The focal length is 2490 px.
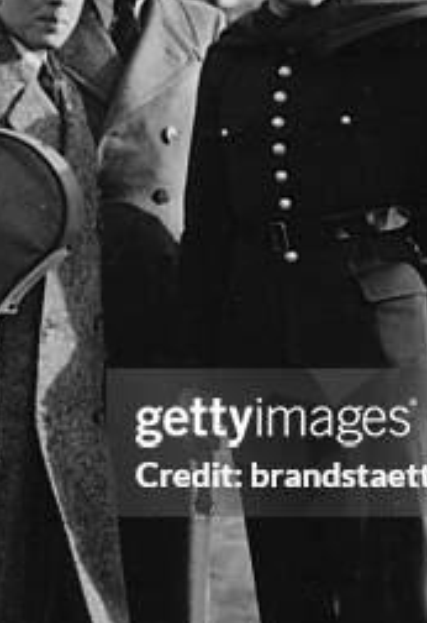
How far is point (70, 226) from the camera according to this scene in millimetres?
3962

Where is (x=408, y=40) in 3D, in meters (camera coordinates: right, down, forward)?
(0.33, -0.46, 4.18)

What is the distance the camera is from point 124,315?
4.67 meters

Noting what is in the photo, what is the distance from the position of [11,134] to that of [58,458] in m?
0.57

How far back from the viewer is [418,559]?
4265 mm

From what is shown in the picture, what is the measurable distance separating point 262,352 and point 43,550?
20.0 inches

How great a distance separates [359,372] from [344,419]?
3.3 inches

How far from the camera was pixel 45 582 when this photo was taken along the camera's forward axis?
421 centimetres

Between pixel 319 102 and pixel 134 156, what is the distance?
1.97ft

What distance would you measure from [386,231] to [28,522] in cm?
79

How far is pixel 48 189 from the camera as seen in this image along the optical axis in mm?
3940

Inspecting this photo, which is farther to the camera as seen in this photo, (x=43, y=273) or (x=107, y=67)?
(x=107, y=67)

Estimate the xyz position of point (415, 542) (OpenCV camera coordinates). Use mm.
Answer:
(345, 393, 4267)

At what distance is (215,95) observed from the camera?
173 inches

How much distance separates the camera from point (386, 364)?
4.25 meters

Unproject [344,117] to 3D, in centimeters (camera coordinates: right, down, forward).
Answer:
(22, -33, 422)

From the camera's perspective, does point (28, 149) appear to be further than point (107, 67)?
No

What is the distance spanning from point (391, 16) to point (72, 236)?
2.13ft

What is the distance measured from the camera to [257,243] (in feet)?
14.2

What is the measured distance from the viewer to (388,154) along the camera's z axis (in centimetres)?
420
